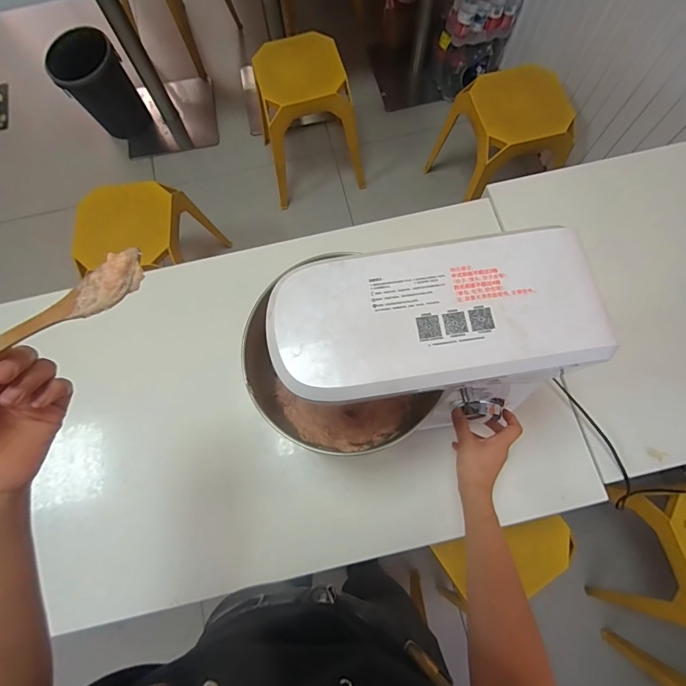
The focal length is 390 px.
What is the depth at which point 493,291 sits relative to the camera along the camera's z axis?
38.2cm

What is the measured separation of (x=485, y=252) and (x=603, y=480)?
0.49m

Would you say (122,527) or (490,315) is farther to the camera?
(122,527)

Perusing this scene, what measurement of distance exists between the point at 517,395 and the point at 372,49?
2168 millimetres

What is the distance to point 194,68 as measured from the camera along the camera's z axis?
1966 mm

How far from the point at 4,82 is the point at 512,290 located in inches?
110.56

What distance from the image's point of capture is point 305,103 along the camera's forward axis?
1294 mm

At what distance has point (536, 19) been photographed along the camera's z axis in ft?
4.78

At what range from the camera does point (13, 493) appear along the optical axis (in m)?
0.27

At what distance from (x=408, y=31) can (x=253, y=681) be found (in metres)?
2.24

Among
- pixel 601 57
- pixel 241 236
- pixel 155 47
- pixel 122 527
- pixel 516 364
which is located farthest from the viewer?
pixel 155 47

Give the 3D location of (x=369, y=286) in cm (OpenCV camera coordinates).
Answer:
(2.6, -5.5, 38.7)

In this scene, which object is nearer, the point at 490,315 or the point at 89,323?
the point at 490,315

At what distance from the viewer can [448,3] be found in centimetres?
159.6

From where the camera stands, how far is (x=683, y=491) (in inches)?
36.26

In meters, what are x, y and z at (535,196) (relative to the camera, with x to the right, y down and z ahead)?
(0.405, -0.309, 0.828)

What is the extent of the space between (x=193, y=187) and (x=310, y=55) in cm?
85.3

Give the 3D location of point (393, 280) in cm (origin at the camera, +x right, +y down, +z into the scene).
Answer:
(5.0, -6.2, 38.9)

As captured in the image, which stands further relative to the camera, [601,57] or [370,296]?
[601,57]

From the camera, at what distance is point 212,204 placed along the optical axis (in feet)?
5.94

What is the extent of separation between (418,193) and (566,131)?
605mm

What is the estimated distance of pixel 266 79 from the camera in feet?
4.41

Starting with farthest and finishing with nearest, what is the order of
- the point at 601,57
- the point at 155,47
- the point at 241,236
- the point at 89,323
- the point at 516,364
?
1. the point at 155,47
2. the point at 241,236
3. the point at 601,57
4. the point at 89,323
5. the point at 516,364
